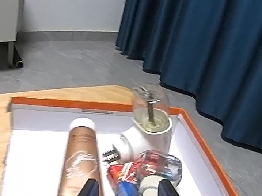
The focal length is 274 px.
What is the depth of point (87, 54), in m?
1.65
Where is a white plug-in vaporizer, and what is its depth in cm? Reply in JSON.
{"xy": [149, 130], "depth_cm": 30.6}
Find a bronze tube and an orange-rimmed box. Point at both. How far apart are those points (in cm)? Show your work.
Bronze tube: at (80, 159), depth ≈ 28.6 cm
Orange-rimmed box: at (192, 148), depth ≈ 34.9 cm
Difference in the image plane ≈ 13.4 cm
Depth difference = 34.9 − 28.6 = 6.3 cm
Distance = √(difference in the image plane² + depth difference²) = √(13.4² + 6.3²) = 14.8 cm
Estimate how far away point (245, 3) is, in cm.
99.7
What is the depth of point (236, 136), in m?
1.13
